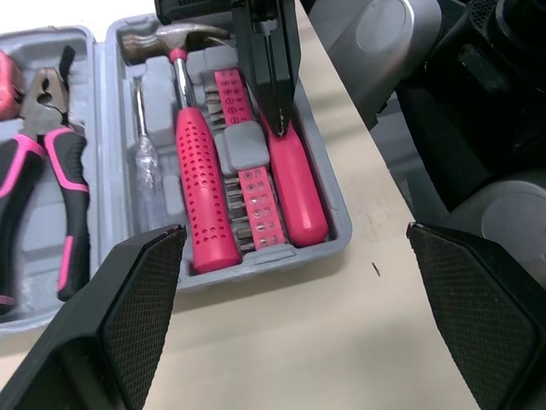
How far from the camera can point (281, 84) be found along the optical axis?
0.557 ft

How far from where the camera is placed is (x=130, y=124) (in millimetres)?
202

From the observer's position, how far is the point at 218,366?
162 millimetres

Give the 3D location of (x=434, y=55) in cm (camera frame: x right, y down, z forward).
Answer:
(16.6, -15.4, 34.5)

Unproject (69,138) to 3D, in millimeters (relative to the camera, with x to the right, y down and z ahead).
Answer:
(-118, -38, 195)

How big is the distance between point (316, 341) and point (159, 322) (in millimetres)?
107

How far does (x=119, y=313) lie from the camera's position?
0.199 feet

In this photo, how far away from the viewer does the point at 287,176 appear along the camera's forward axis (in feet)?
0.595

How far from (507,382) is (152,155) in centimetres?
18.5

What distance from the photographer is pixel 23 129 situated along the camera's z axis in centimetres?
20.3

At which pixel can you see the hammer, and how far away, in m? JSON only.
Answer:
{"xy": [200, 188], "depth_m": 0.181}

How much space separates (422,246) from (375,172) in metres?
0.118

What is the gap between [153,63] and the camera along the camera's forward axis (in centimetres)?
22.3

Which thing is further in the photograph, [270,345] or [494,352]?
[270,345]

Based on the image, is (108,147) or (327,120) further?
(327,120)

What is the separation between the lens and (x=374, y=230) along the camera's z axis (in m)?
0.190

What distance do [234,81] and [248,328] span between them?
0.487 ft

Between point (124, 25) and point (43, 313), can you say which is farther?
point (124, 25)
